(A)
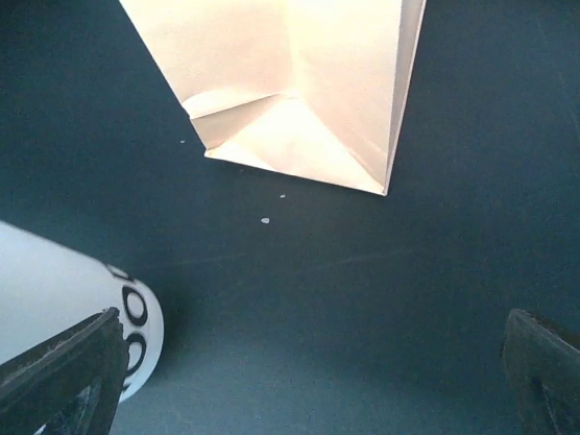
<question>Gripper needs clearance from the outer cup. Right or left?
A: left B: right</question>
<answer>B</answer>
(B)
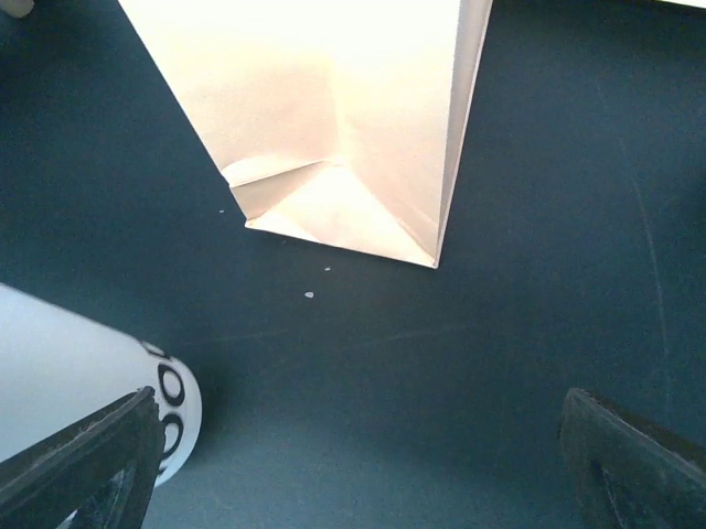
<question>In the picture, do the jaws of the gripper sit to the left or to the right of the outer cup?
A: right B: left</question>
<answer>A</answer>
